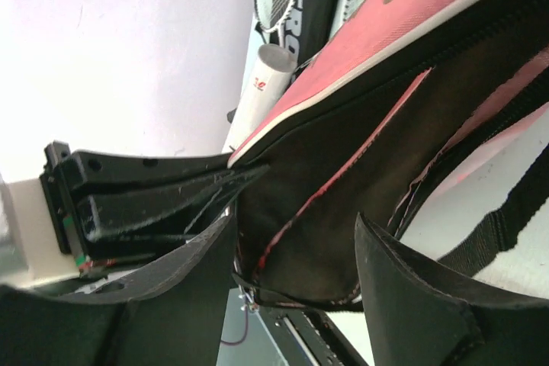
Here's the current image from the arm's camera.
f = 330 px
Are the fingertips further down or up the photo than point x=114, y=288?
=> up
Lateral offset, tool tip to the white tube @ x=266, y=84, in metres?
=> left: 0.049
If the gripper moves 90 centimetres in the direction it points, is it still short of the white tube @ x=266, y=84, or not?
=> nope
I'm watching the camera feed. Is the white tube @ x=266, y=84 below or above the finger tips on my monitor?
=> above
